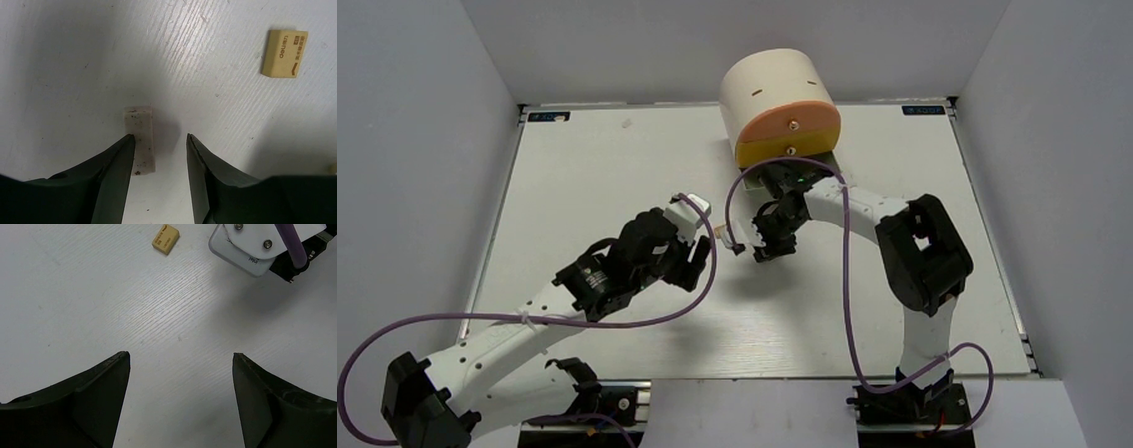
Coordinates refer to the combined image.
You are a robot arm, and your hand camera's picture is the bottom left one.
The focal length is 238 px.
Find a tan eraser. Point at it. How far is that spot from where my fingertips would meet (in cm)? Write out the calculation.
Where the fingertips would meet: pixel (179, 357), depth: about 14.9 cm
Tan eraser: pixel (166, 238), depth: about 30.0 cm
Forward = object depth - fingertip depth = 30.0 - 14.9 = 15.1 cm
Right of the fingertips: about -2.3 cm
Down from the fingertips: about -13.5 cm
Distance = sqrt(forward^2 + right^2 + down^2) = sqrt(15.1^2 + (-2.3)^2 + (-13.5)^2) = 20.4 cm
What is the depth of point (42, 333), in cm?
31.1
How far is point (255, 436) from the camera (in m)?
0.10
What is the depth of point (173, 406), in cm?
29.9
